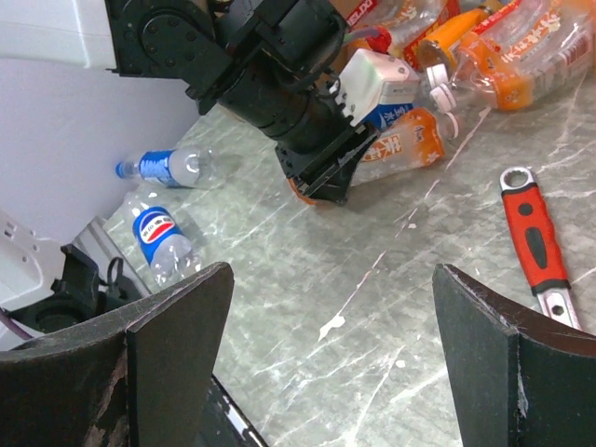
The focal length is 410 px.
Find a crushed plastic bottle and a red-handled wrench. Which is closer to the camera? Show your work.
Crushed plastic bottle: pixel (528, 55), depth ~ 42.5 cm
Red-handled wrench: pixel (531, 227), depth ~ 35.6 cm
Comparison: 35.6 < 42.5
Closer to the camera: red-handled wrench
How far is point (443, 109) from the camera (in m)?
0.454
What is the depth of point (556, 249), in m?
0.339
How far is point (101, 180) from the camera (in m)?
0.701
